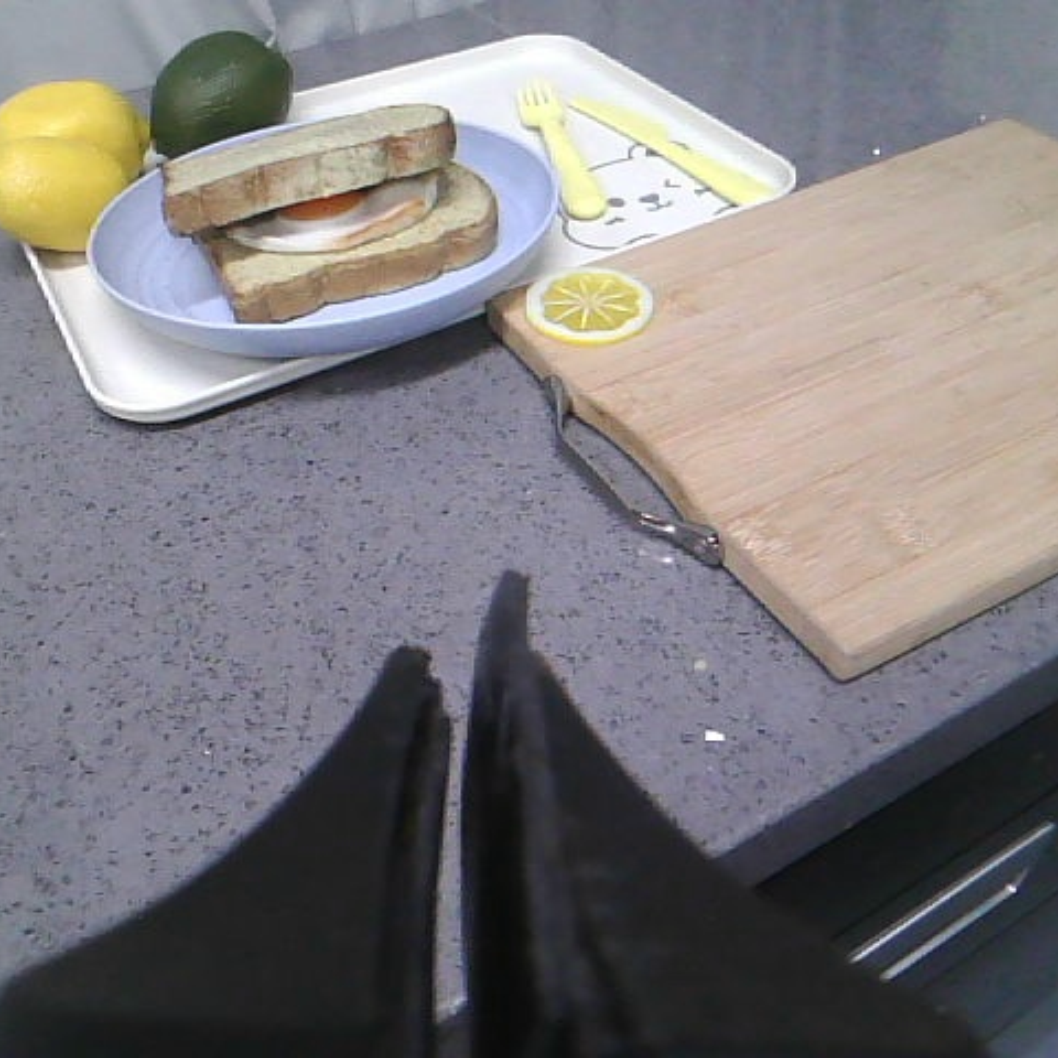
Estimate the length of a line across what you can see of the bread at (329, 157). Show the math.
Physical size ≈ 13.4 cm
Endpoints: (163, 201), (453, 125)
Apparent size = √((453 - 163)² + (201 - 125)²) = 300 px
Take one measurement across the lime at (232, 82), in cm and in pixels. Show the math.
Physical size ≈ 8.1 cm
Endpoints: (151, 109), (290, 64)
Apparent size = √((290 - 151)² + (109 - 64)²) = 146 px
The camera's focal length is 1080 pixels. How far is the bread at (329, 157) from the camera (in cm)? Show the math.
Distance = focal length × physical size / apparent size = 1080 × 13.4 / 300 = 48.2 cm
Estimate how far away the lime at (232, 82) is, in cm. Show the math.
Distance = focal length × physical size / apparent size = 1080 × 8.1 / 146 = 59.9 cm
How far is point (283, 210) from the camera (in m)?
0.50
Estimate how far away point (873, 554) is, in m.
0.36
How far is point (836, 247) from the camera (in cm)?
50.9
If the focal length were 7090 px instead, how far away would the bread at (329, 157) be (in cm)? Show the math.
Distance = focal length × physical size / apparent size = 7090 × 13.4 / 300 = 316.7 cm
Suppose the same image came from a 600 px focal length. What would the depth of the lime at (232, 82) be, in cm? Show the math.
Distance = focal length × physical size / apparent size = 600 × 8.1 / 146 = 33.3 cm
